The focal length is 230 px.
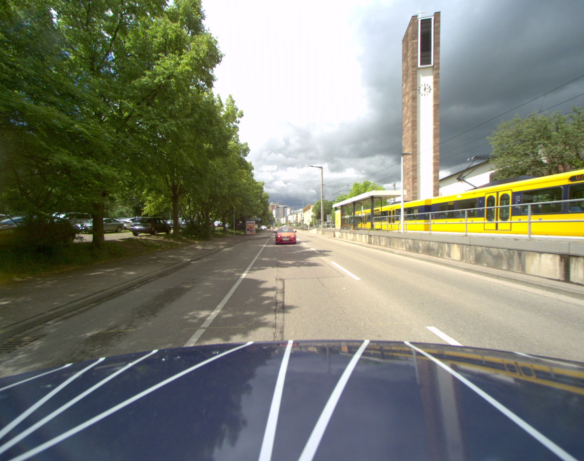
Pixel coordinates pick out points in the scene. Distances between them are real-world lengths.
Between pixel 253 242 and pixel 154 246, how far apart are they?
9648mm

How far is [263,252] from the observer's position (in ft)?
47.1

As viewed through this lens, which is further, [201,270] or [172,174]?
[172,174]

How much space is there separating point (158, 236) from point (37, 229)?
1134 cm

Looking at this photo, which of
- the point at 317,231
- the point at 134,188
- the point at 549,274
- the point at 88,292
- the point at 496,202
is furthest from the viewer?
the point at 317,231

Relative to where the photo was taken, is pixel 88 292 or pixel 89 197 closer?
pixel 88 292

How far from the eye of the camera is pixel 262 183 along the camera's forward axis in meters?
46.4

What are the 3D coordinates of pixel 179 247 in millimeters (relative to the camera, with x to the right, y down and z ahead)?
(-8164, 1227, 16313)

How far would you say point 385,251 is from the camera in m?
11.5

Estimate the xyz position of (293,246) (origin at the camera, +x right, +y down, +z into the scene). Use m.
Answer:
(0.12, 1.21, 17.32)

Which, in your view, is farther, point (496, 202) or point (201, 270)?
point (496, 202)

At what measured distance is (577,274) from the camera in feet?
15.0

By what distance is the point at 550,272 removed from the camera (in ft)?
16.5

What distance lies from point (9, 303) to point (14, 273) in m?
2.81

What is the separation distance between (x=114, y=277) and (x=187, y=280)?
94.4 inches

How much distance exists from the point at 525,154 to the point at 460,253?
1797 cm

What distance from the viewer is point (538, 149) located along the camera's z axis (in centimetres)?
1594

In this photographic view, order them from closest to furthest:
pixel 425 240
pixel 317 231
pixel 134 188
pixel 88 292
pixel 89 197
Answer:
1. pixel 88 292
2. pixel 89 197
3. pixel 134 188
4. pixel 425 240
5. pixel 317 231

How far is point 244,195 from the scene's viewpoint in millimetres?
19617

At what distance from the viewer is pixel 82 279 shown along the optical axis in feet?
22.6

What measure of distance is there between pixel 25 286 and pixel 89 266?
2.72 metres

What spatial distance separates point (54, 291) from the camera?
5657 millimetres

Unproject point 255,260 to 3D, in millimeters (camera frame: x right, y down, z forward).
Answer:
(-1777, 1467, 11043)
